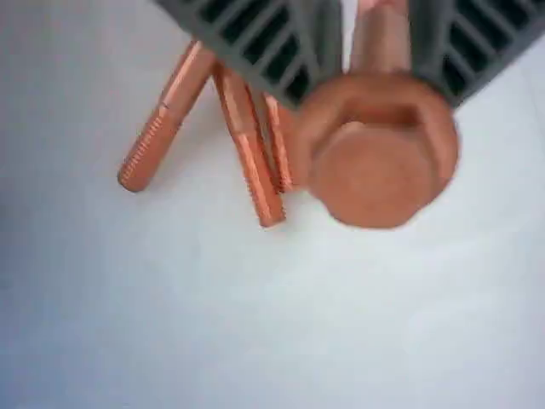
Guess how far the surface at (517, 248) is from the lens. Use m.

About 0.266 m.

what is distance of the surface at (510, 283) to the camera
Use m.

About 0.266 m.

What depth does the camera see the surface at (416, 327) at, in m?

About 0.270 m.

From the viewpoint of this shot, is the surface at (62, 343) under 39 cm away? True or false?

True.

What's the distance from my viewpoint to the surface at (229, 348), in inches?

About 10.8 in.

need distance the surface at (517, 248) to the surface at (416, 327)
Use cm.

About 8.8 cm.

